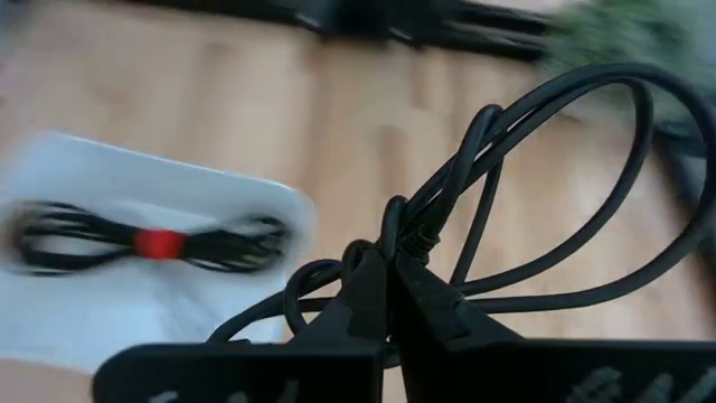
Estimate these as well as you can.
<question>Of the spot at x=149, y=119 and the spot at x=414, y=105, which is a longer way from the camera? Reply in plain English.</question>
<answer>Farther: the spot at x=414, y=105</answer>
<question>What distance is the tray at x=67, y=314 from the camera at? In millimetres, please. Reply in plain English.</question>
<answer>Approximately 265 mm.</answer>
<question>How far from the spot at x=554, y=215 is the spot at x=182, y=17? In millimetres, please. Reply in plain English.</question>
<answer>Straight line: 463 mm.</answer>
